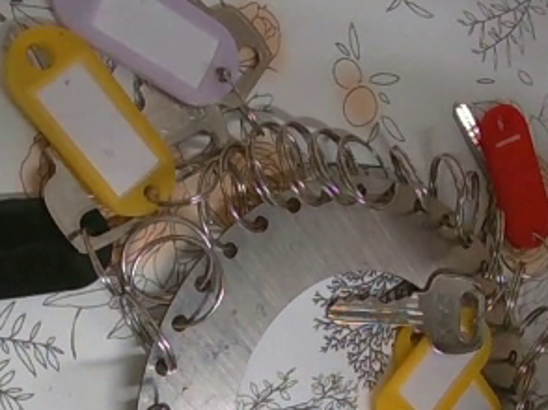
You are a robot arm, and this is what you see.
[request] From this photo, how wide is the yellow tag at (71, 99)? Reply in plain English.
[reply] Best guess: 0.8 in.
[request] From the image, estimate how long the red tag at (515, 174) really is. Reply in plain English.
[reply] Approximately 1.9 in.
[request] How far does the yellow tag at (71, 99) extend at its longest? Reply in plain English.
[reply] My estimate is 1.8 in.
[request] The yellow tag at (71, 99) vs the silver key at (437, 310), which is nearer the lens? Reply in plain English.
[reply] Looks like the yellow tag.
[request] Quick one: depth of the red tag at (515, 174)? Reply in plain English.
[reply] The camera is 9.3 in from the red tag at (515, 174).
